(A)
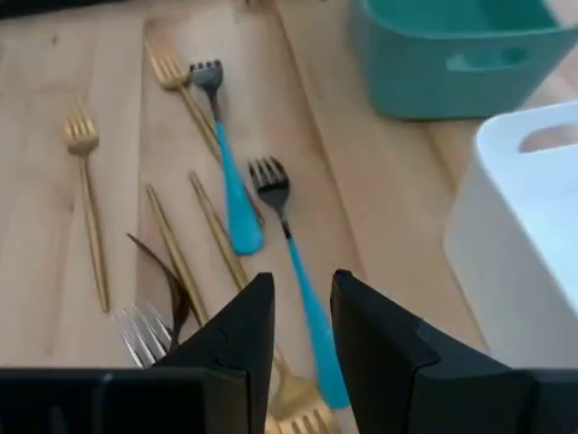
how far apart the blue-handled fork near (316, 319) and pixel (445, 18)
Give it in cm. Roughly 31.5 centimetres.
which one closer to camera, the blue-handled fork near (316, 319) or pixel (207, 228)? The blue-handled fork near (316, 319).
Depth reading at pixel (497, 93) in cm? Roughly 27.6 centimetres.
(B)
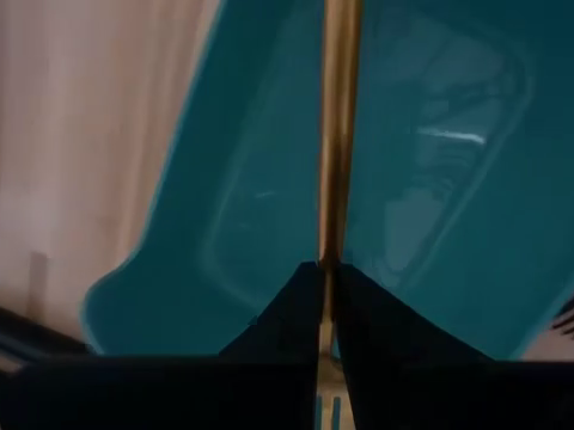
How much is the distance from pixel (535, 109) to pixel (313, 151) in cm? Roughly 9.9 centimetres.
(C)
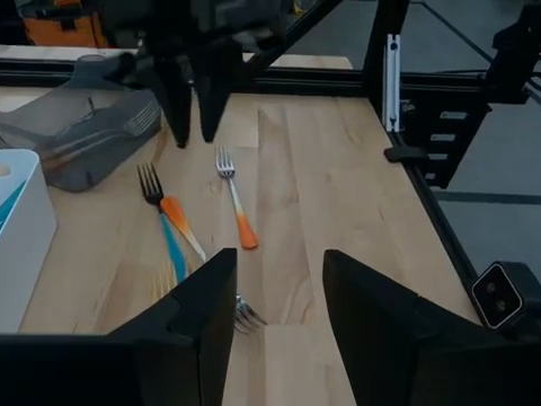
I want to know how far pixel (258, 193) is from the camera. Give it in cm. Roughly 44.2 centimetres.
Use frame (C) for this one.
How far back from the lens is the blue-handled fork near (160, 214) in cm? Roughly 40.2 centimetres.
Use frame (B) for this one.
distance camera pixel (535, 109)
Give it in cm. Roughly 16.3 centimetres.
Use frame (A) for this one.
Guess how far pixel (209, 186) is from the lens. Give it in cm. Roughly 27.4 centimetres.
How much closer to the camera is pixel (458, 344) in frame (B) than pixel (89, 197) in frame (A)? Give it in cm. 20.8 centimetres.
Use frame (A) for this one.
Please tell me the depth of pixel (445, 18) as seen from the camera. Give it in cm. Roughly 37.2 centimetres.
